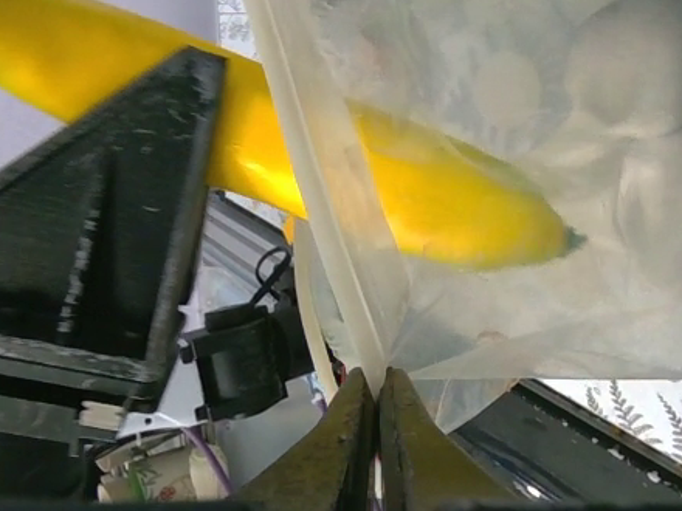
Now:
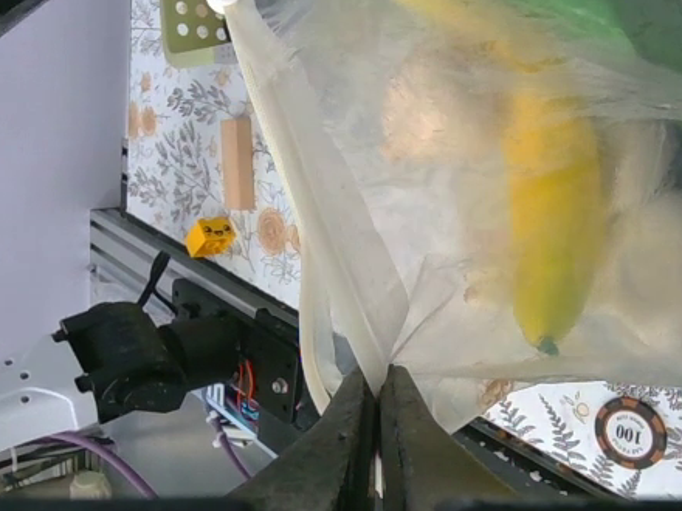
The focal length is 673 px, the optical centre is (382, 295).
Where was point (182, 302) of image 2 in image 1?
[283, 288]
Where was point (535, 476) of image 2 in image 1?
[653, 476]
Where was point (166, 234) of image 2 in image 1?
[264, 219]
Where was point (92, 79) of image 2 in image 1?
hidden
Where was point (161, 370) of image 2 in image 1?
[266, 362]
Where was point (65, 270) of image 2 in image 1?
hidden
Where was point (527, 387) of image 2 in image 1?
[644, 385]
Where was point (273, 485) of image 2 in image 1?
on the gripper
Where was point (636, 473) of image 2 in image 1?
out of view
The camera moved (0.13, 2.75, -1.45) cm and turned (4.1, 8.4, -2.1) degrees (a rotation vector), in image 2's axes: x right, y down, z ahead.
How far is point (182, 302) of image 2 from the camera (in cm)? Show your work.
In image 1: (283, 288)
Lens distortion: small
Without the rotation = (283, 288) rotated by (-4.1, -8.4, 2.1) degrees = (178, 331)
Parallax in y = 331 - 302 = 29 px
Pixels from centre = 331 - 295 = 36 px
Depth = (focal length * move down - pixels from centre * move ahead) / parallax = (673 * 2.75 - 36 * (-1.45)) / 29 = (1850.75 - (-52.2)) / 29 = 1902.95 / 29 = 65.6 cm
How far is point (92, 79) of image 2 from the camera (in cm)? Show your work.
In image 1: hidden, so can't triangulate
Estimated depth: about 75.0 cm
